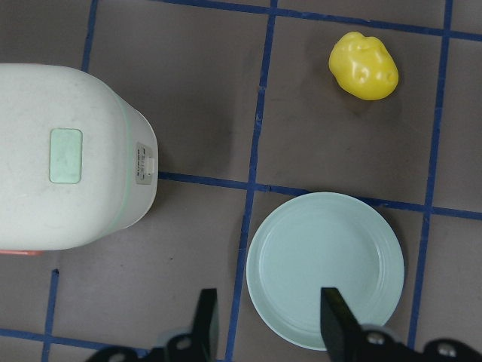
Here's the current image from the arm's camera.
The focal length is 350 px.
**Question:** Would the pepper located at (362, 65) take up less of the picture if it were relocated to the pale green rectangular button located at (65, 141)'s position?
**Answer:** No

**Question:** In 'from the camera, the pale green rectangular button located at (65, 141) is on the ___ of the pepper located at (362, 65)', which option is correct, left or right?
**Answer:** Left

**Question:** Would a hand coming straight in from the left edge of the frame pass the pale green rectangular button located at (65, 141)'s horizontal position before reaching the pepper located at (362, 65)'s?
**Answer:** Yes

